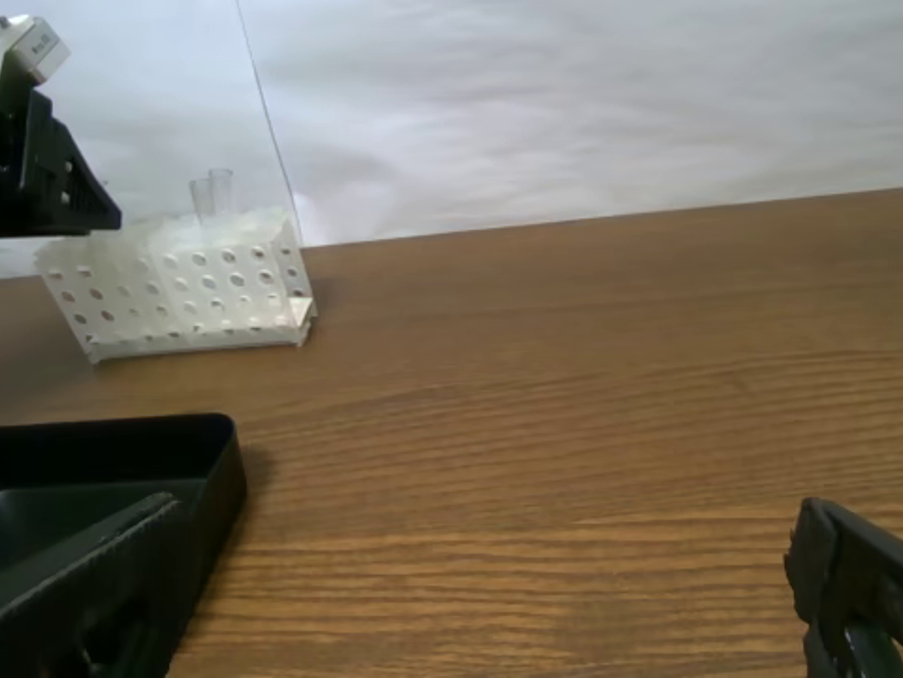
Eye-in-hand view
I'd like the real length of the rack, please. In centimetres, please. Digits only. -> 18.7
